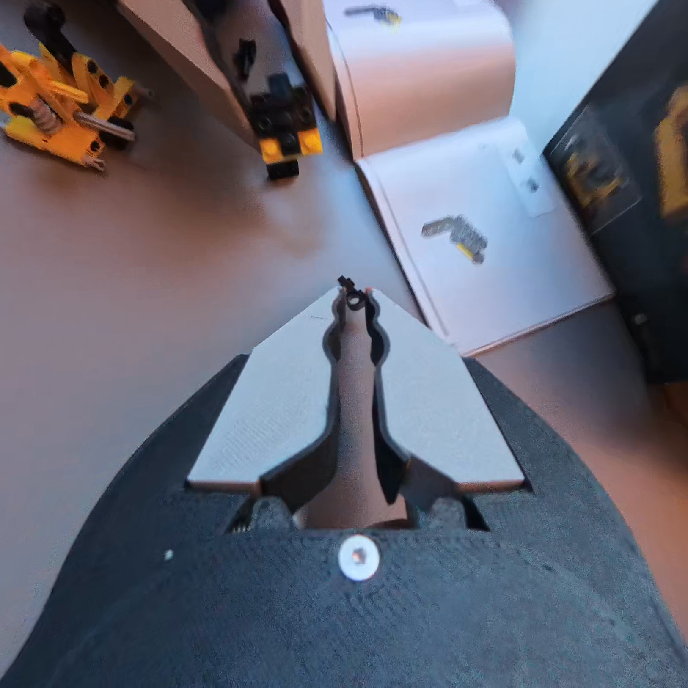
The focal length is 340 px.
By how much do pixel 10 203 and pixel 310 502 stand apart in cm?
19.9

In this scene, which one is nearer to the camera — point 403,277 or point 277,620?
point 277,620

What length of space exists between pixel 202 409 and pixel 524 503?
0.226 ft

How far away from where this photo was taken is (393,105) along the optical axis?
0.552ft

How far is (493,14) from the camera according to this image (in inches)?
6.66

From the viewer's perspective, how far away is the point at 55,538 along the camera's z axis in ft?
0.459

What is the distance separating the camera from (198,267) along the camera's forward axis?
0.165m

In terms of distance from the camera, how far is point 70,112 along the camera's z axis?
16.0cm

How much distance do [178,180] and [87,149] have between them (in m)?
0.043

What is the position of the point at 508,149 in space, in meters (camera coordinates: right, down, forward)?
(0.094, -0.111, 0.183)

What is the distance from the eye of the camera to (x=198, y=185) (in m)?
0.174

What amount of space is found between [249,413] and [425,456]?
0.040 metres

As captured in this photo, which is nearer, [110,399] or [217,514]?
[217,514]

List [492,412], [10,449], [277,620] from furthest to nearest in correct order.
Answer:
[10,449] > [492,412] > [277,620]

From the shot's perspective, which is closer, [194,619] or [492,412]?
[194,619]

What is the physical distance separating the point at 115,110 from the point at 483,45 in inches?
7.63

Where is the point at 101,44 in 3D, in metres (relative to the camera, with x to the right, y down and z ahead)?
(-0.136, -0.169, 0.187)

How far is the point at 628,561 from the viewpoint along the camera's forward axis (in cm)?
5.4

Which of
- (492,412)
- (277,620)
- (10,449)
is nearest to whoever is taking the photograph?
(277,620)

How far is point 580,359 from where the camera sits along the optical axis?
0.167 meters

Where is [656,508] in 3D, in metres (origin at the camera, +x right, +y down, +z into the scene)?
(0.144, 0.074, 0.155)

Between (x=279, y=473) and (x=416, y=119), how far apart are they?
0.622 feet

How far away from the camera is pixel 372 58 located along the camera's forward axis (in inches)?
6.26
